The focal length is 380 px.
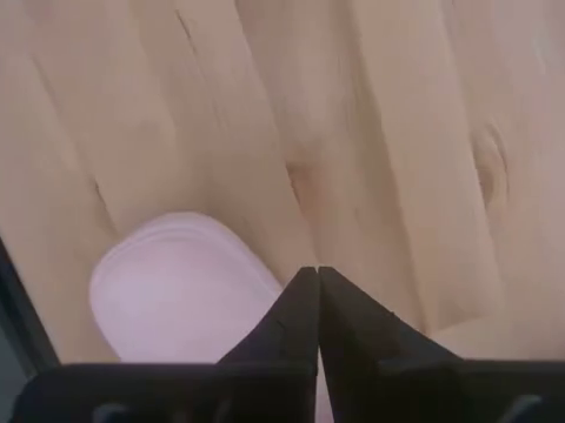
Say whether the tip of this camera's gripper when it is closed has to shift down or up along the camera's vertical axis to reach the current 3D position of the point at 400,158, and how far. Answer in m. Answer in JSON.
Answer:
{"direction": "up", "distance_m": 0.046}

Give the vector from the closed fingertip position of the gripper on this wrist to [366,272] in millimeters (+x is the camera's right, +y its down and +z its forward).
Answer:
(33, 13, 92)

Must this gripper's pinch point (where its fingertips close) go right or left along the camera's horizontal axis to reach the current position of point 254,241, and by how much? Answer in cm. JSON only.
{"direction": "left", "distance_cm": 2.5}

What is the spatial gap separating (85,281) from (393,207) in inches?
6.52

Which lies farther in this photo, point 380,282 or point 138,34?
point 380,282

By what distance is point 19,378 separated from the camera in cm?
21.1

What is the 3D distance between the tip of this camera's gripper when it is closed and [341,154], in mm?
95

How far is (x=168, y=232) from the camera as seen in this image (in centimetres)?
18.3

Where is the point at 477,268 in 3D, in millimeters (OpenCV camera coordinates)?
(104, 31, 202)

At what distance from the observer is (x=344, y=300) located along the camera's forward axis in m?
0.083

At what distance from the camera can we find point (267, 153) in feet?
0.620

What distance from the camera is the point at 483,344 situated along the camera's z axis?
0.210m

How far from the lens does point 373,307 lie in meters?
0.078

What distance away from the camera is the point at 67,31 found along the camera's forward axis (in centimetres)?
17.8

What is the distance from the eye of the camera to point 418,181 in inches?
7.58

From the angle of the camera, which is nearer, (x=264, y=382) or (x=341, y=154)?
(x=264, y=382)

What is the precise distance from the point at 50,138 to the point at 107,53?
1.99 inches

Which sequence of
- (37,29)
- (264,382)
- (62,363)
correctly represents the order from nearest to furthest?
(264,382) → (37,29) → (62,363)

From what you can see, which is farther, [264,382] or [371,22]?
[371,22]

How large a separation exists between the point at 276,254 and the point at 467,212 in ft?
0.334

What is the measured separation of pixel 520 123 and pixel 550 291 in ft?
0.307

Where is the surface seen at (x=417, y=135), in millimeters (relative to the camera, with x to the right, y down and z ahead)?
(67, -38, 188)

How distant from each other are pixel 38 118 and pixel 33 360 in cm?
13.0

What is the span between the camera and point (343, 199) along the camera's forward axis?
194mm

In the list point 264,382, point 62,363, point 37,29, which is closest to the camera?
point 264,382

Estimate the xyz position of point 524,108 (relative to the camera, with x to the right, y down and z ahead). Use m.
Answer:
(0.120, -0.051, 0.187)
